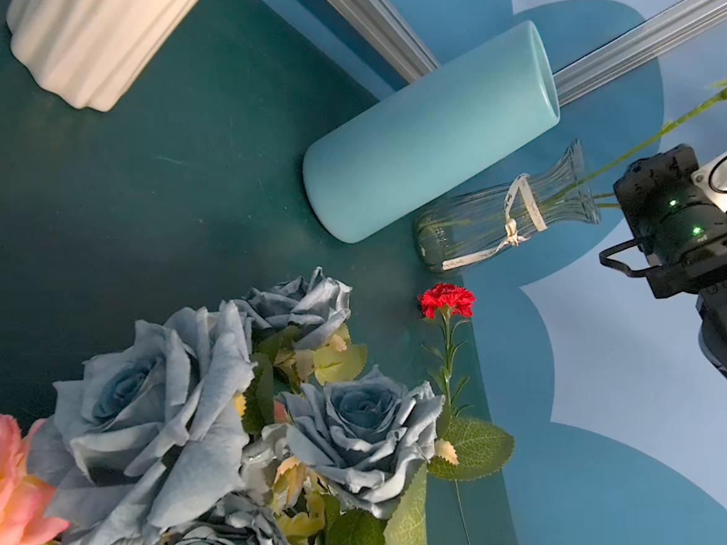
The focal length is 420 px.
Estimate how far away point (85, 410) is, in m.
0.151
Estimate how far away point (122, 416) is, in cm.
14.1
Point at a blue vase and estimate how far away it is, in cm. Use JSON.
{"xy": [455, 121], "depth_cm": 30.8}
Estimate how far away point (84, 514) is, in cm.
14.2
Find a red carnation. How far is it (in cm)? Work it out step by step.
Pixel: (443, 296)
Opposite edges: (419, 301), (474, 298)
Size in the image = sqrt((474 - 419)**2 + (301 - 298)**2) = 55 px
Real size ~ 6.7 cm
Distance = focal length * real size / size in the image = 420 * 6.7 / 55 = 51.2 cm
